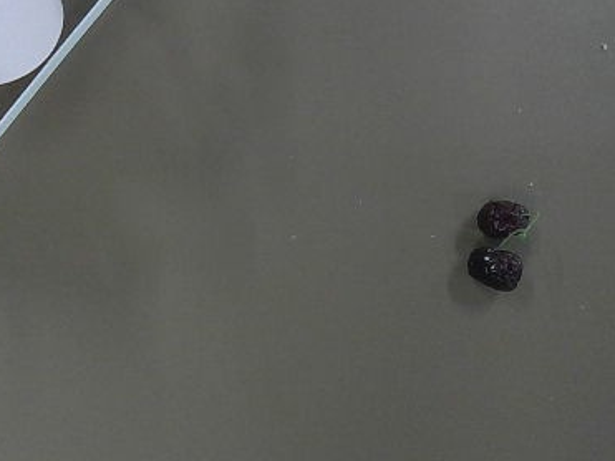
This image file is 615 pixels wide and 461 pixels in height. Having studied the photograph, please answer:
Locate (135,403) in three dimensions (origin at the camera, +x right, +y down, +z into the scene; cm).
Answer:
(-9.8, 9.9, 43.4)

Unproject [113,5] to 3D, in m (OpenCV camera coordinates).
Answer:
(-0.117, -0.137, 0.456)

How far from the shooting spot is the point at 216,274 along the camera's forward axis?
0.449m

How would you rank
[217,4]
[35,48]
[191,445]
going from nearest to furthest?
[35,48]
[191,445]
[217,4]

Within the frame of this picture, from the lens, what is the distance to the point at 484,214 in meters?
0.465

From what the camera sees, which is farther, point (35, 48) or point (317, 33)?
point (317, 33)

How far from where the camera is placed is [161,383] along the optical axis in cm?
43.7

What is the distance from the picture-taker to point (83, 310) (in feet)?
1.426

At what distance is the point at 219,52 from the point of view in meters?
0.463

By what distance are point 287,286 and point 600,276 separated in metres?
0.188

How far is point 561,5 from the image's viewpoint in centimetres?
49.9

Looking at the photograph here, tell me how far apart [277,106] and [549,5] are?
18.3cm

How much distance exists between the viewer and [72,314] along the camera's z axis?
1.421 feet

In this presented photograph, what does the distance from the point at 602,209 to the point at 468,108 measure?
0.331 feet

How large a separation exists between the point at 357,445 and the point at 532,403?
4.18 inches

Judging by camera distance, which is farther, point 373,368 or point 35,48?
point 373,368

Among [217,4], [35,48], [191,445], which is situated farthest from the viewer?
[217,4]

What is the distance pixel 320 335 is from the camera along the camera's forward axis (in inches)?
17.88

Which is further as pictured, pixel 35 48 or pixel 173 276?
pixel 173 276

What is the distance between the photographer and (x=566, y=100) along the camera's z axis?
49.3 centimetres

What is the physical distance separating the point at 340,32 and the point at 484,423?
24.7cm

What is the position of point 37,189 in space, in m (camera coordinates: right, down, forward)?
(-0.158, -0.024, 0.437)

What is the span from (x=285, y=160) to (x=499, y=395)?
185 mm
